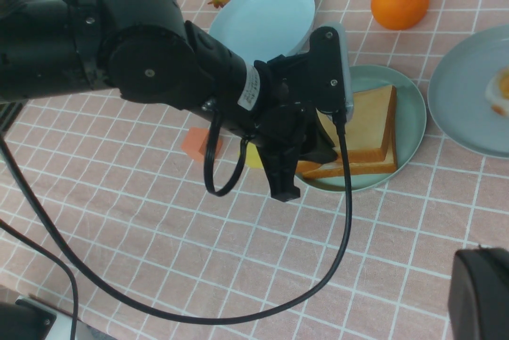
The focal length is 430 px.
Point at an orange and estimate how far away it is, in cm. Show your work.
Pixel: (398, 14)
Endpoints: (373, 15), (424, 15)
Size in pixels = 424 - 373 = 51 px
Physical size ~ 6.8 cm
Depth = focal length * physical size / size in pixels = 430 * 6.8 / 51 = 57.3 cm
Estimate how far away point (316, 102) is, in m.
0.350
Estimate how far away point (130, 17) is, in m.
0.256
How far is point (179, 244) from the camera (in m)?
0.560
